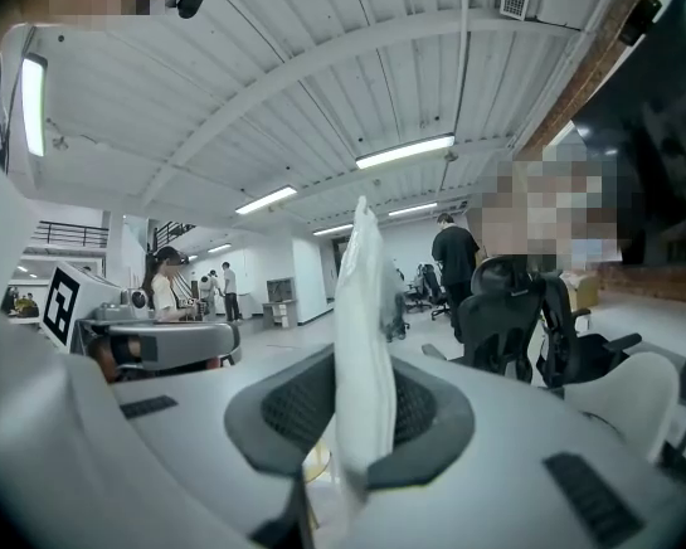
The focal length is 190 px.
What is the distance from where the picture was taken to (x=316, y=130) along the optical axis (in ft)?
6.062

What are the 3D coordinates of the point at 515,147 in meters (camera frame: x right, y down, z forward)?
(2.370, -1.702, 1.683)

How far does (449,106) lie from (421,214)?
3.154m

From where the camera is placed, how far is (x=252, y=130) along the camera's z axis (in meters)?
1.677

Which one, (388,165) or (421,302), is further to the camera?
(421,302)

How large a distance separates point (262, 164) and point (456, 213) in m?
4.752

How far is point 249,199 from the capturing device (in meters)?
3.197

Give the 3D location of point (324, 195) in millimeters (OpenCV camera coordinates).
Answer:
(-399, -1584, 3648)

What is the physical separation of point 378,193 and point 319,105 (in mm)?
2584

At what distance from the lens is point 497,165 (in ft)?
7.655

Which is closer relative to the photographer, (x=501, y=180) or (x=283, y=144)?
(x=283, y=144)

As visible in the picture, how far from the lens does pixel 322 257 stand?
5225 mm

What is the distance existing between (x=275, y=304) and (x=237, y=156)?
3.443 m

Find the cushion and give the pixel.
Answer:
[364, 300]

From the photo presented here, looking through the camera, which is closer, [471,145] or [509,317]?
[509,317]

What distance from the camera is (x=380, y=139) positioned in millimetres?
2096

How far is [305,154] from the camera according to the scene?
7.485 feet

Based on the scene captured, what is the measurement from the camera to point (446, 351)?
2.204m
